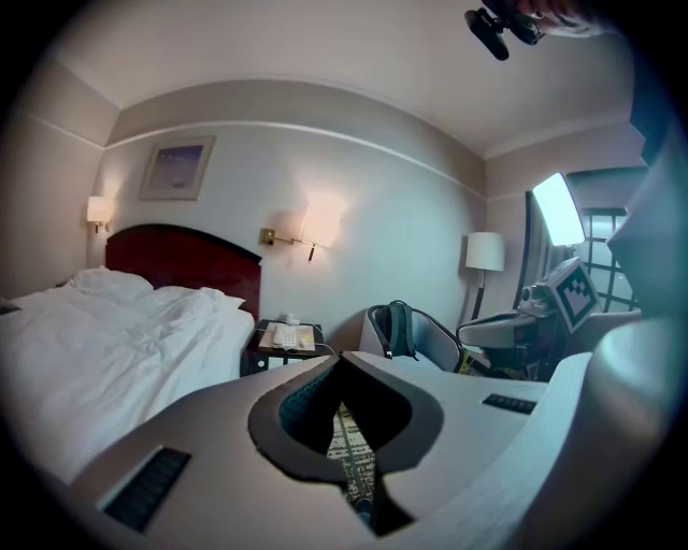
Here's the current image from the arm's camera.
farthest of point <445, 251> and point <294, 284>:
point <445, 251>
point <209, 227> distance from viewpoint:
1.1m
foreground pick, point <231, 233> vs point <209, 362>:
point <209, 362>
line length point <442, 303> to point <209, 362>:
2.1m
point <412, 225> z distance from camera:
1.5m
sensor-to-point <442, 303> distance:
1.7m
